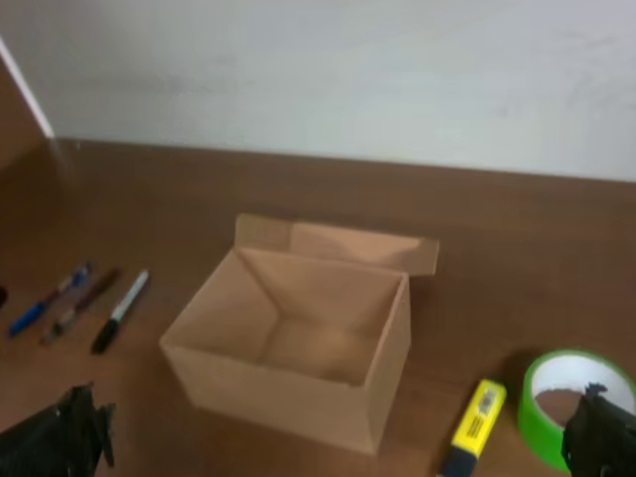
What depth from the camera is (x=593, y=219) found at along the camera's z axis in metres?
0.62

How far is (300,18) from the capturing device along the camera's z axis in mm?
717

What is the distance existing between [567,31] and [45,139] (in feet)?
3.47

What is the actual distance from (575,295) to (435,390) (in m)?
0.20

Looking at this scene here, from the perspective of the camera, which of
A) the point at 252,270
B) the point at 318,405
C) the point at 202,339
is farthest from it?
the point at 252,270

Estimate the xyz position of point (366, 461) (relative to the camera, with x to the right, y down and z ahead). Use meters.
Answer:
(0.043, 0.195, 0.417)

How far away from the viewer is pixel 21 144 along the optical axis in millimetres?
1051

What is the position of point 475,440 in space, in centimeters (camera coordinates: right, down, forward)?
(13.3, 17.1, 39.9)

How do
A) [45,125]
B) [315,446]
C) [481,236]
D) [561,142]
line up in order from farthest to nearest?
1. [45,125]
2. [561,142]
3. [481,236]
4. [315,446]

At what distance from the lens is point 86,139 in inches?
42.11

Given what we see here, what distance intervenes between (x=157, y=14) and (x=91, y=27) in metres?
0.16

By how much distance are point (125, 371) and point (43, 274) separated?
0.26 meters

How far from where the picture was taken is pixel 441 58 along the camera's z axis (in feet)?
2.21

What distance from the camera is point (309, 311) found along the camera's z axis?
0.54 meters

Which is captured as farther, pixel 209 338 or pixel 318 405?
pixel 209 338

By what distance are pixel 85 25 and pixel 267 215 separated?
50.9cm

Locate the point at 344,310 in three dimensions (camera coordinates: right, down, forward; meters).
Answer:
(0.029, 0.077, 0.513)

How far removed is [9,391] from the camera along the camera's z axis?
0.54m

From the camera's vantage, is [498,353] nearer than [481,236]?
Yes

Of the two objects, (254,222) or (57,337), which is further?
(57,337)

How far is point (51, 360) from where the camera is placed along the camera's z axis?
0.57 meters

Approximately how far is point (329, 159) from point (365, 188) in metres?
0.12

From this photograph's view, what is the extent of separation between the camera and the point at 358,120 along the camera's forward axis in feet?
2.58
